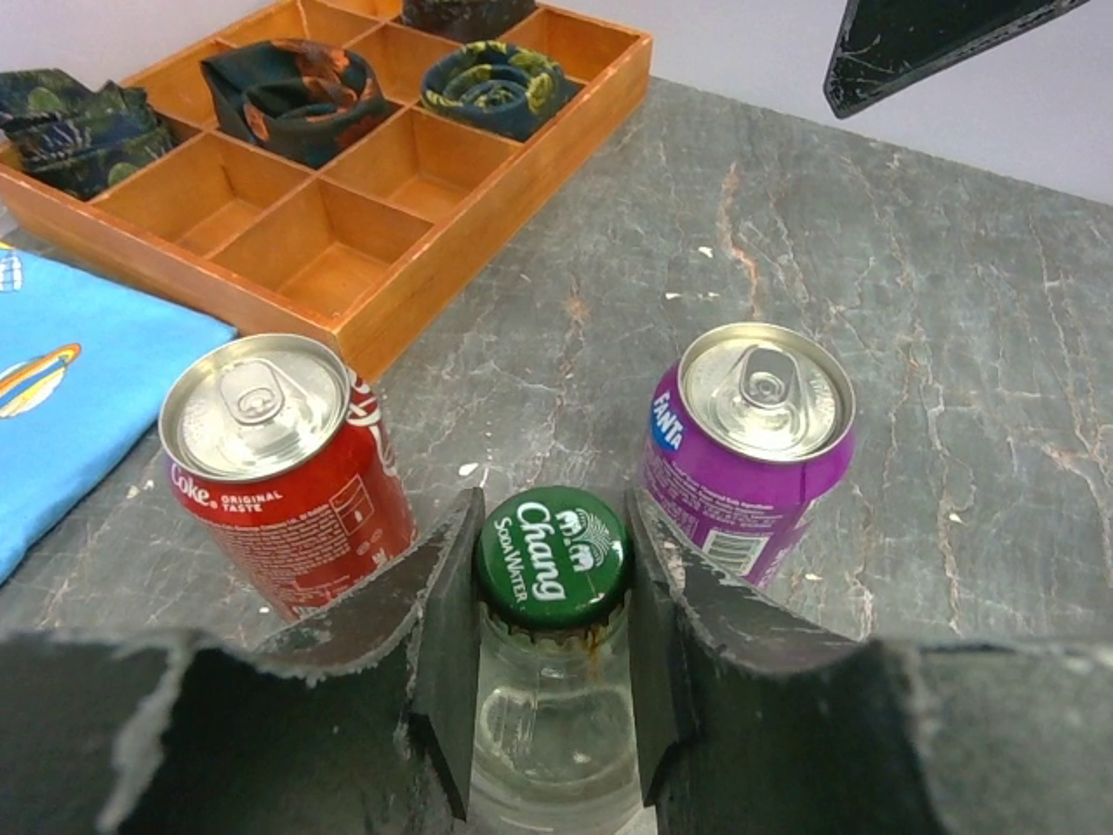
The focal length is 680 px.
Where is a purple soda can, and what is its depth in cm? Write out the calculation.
Position in the image: (752, 416)
Edge pixels: (661, 379), (821, 493)
Span in pixels = √((821 − 661)² + (493 − 379)²) = 196 px
Real span ≈ 5.9 cm
Depth = focal length × real span / span in pixels = 680 × 5.9 / 196 = 20.5 cm
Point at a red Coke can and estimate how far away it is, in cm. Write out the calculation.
Position in the image: (272, 434)
Edge pixels: (201, 522), (378, 405)
Span in pixels = √((378 − 201)² + (522 − 405)²) = 212 px
Real span ≈ 6.0 cm
Depth = focal length × real span / span in pixels = 680 × 6.0 / 212 = 19.2 cm
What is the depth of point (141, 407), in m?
0.320
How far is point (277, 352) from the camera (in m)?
0.209
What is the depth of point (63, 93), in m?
0.376
